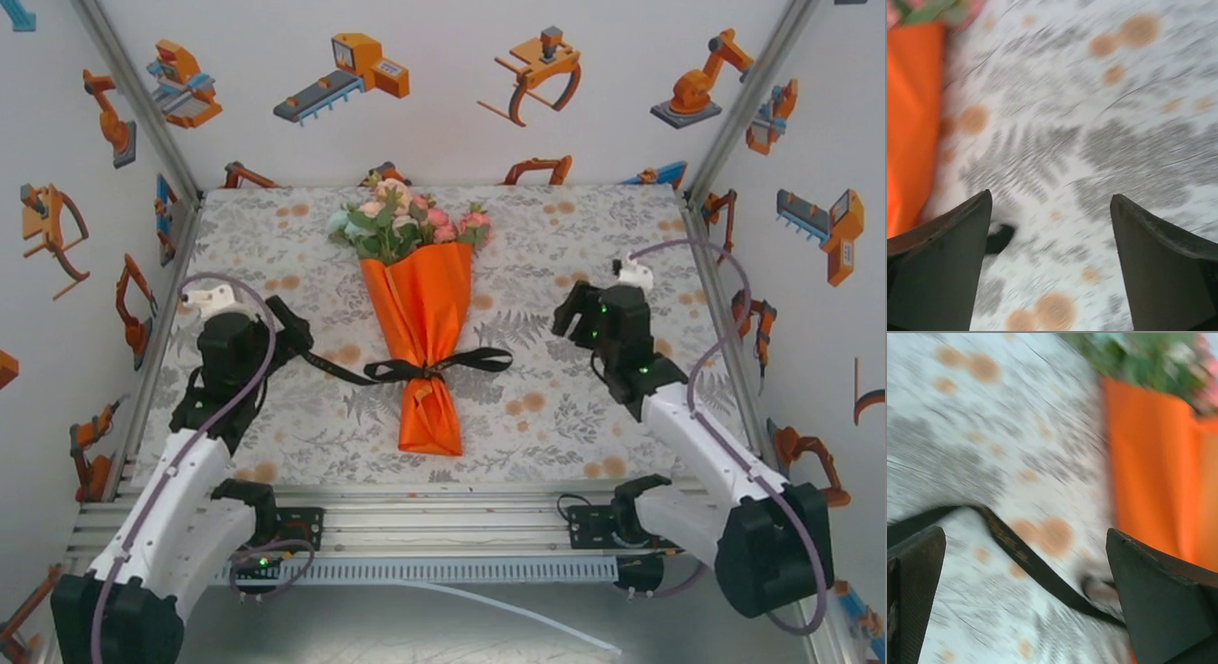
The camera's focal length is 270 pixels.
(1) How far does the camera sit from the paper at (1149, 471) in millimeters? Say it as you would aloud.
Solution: Three hundred millimetres
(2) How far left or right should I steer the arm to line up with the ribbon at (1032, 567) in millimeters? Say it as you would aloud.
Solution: Nine millimetres to the right
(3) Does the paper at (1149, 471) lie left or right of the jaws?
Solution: Right
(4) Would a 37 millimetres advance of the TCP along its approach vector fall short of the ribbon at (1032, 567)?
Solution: Yes
